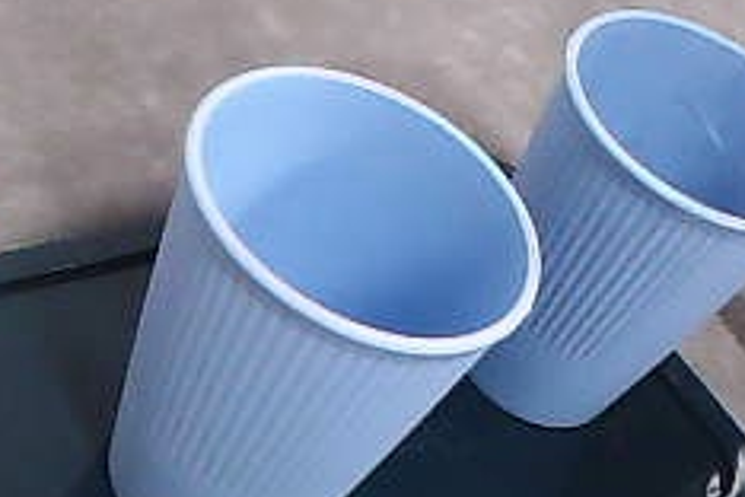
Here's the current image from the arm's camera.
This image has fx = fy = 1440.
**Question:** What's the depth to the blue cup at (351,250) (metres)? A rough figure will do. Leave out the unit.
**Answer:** 0.37

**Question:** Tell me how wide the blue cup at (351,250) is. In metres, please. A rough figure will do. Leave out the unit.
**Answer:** 0.07

